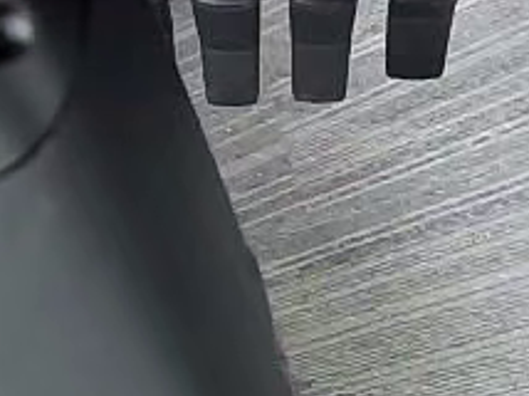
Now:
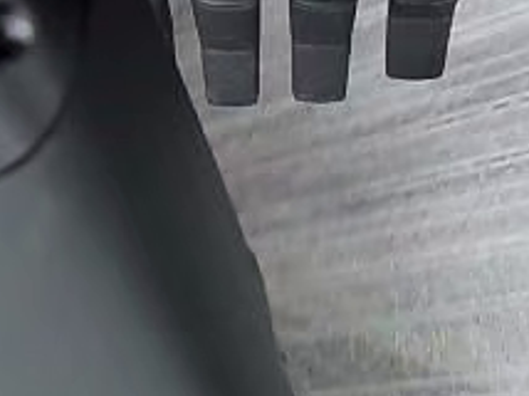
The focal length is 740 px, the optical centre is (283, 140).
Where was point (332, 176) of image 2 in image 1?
[317, 230]
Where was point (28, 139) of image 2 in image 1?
on the gripper
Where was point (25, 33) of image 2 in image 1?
on the gripper
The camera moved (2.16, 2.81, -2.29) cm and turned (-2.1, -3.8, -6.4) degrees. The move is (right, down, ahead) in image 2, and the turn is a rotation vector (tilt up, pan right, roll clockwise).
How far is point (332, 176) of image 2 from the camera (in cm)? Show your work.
Match in image 1: (317, 230)
Lens distortion: small
With the camera's turn undone = (317, 230) rotated by (2.1, 3.8, 6.4) degrees = (357, 209)
Parallax in y = 209 - 176 = 33 px
Pixels from centre = 209 - 140 = 69 px
Depth = (focal length × move down - pixels from centre × move ahead) / parallax = (740 × 2.81 - 69 × (-2.29)) / 33 = (2079.4 - (-158.01)) / 33 = 2237.41 / 33 = 67.8 cm
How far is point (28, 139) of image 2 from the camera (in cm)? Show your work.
Match in image 1: it moves with the camera, so can't triangulate
Depth by eye ≈ 5.2 cm
